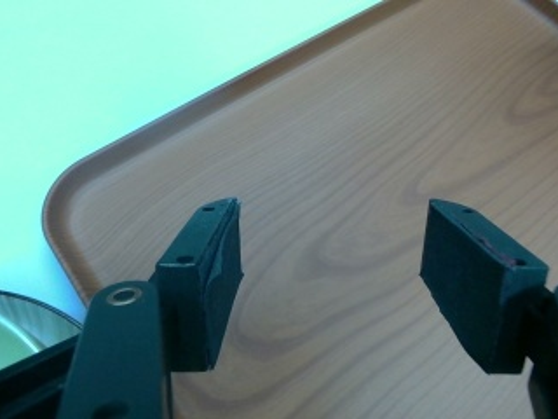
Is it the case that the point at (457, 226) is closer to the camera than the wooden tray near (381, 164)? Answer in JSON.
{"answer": true}
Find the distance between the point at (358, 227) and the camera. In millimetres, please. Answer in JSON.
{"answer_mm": 208}
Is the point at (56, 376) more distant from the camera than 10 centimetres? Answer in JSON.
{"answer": false}
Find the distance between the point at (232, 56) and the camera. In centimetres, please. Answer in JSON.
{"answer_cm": 25.6}
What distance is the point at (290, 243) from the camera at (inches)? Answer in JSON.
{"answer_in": 8.0}
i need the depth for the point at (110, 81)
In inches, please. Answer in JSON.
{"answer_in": 9.5}
